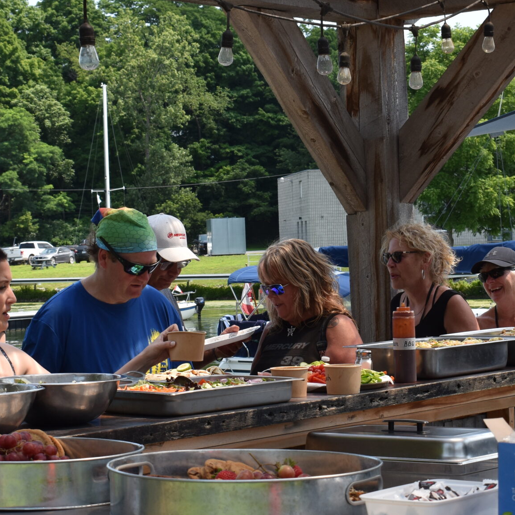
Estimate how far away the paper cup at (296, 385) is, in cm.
320.3
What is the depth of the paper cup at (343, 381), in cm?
326.2
